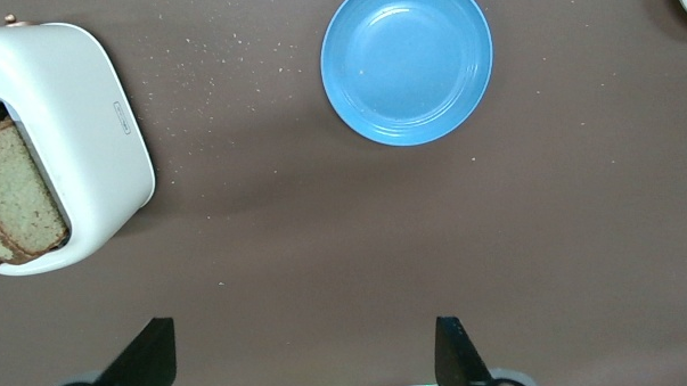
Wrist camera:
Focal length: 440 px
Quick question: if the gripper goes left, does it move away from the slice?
Nope.
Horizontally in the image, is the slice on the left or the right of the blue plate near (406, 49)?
Left.
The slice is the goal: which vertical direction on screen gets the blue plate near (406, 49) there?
Down.
